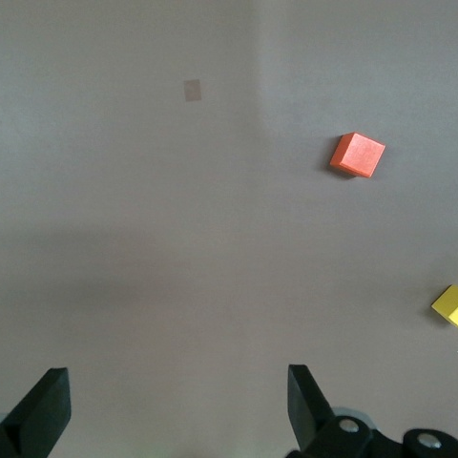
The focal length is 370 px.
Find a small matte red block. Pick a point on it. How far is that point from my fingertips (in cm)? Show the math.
Where the fingertips would meet: at (181, 372), depth ≈ 16.4 cm
Small matte red block: at (357, 155), depth ≈ 51.6 cm
Ahead = object depth - fingertip depth = 51.6 - 16.4 = 35.2 cm
Right of the fingertips ≈ 22.5 cm
Down from the fingertips ≈ -17.2 cm
Total distance = √(ahead² + right² + down²) = √(35.2² + 22.5² + (-17.2)²) = 45.2 cm
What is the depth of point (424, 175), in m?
0.561
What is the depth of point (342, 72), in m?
0.534
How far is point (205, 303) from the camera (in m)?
0.605
